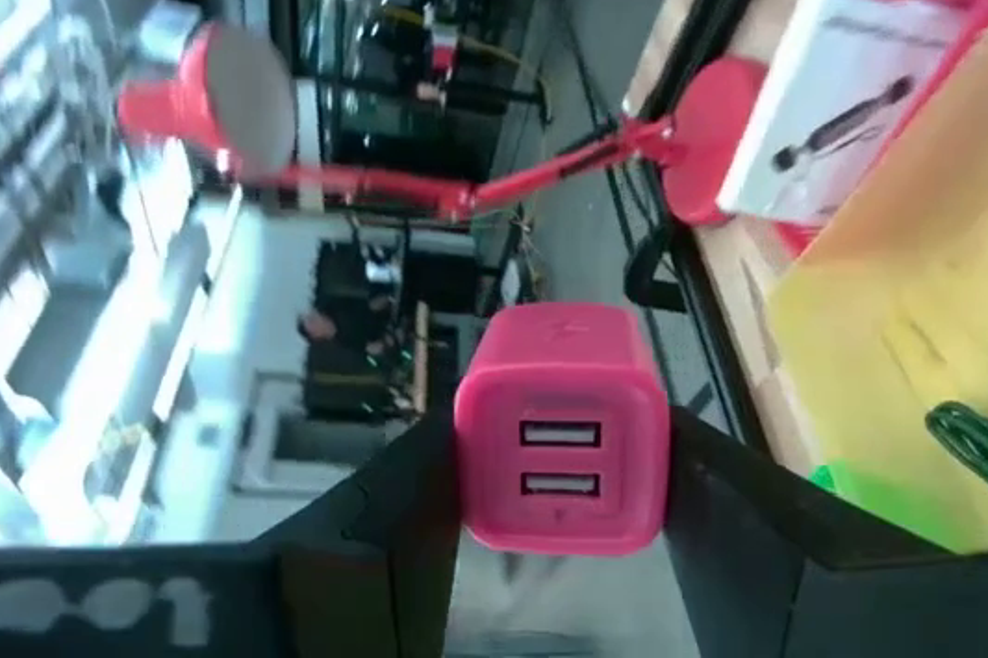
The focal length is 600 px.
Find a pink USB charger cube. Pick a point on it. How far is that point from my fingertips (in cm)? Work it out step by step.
Where the fingertips would meet: pixel (563, 435), depth ≈ 11.0 cm
Pink USB charger cube: pixel (560, 456), depth ≈ 9.1 cm
Ahead = object depth - fingertip depth = 9.1 - 11.0 = -1.9 cm
Right of the fingertips ≈ -0.2 cm
Down from the fingertips ≈ 0.0 cm
Distance = √(ahead² + right² + down²) = √((-1.9)² + (-0.2)² + 0.0²) = 1.9 cm
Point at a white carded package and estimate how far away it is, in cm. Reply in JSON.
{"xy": [857, 102], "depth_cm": 31.3}
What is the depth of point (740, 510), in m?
0.07
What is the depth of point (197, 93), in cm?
47.7
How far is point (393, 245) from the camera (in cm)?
457.7
